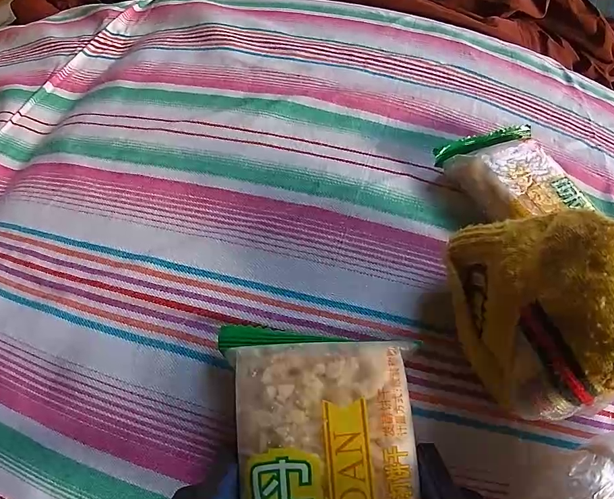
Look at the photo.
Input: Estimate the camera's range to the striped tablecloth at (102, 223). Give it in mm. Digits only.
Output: 159
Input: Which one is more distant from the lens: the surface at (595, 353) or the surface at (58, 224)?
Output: surface at (58, 224)
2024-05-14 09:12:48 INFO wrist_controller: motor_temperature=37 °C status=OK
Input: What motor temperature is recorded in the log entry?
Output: 37 °C
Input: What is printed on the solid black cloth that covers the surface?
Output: The cloth is not black; it has multicoloured stripes.
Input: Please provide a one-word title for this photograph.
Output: Stripes
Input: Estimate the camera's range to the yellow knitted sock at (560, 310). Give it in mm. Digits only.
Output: 90
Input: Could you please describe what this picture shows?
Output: Two packaged food items with green-edged wrappers and a mustard-yellow knitted item rest on a multicoloured striped cloth, with reddish-brown fabric visible behind it.
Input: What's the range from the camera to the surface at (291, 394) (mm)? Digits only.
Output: 105
